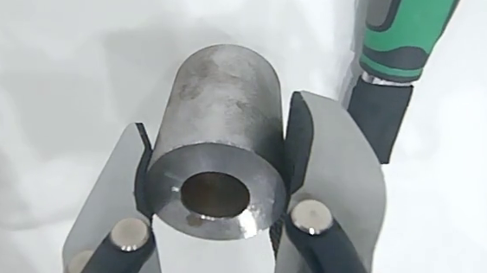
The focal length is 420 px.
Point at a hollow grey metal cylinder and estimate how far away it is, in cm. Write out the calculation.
Pixel: (215, 167)
Opposite edges: (154, 146), (282, 139)
Size in the image = √((282 - 154)² + (146 - 139)²) = 128 px
Actual size ≈ 3.3 cm
Distance from the camera = focal length × actual size / size in the image = 420 × 3.3 / 128 = 10.8 cm
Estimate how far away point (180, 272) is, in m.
0.230
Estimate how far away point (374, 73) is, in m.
0.142
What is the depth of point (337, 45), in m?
0.156
